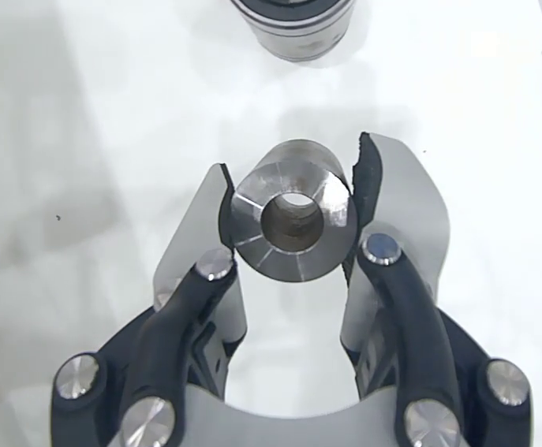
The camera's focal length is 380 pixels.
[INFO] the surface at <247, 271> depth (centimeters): 21.4
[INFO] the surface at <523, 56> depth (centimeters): 16.3
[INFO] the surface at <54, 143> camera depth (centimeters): 21.2
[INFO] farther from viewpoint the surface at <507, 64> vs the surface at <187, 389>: surface at <507, 64>
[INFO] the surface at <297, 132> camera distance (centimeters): 19.1
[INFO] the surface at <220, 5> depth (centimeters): 17.9
